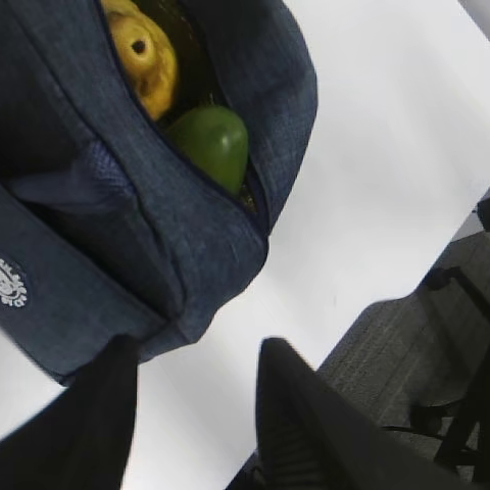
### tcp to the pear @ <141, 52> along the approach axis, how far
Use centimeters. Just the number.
12.2

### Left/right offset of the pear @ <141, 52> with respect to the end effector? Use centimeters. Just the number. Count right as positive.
-2.4

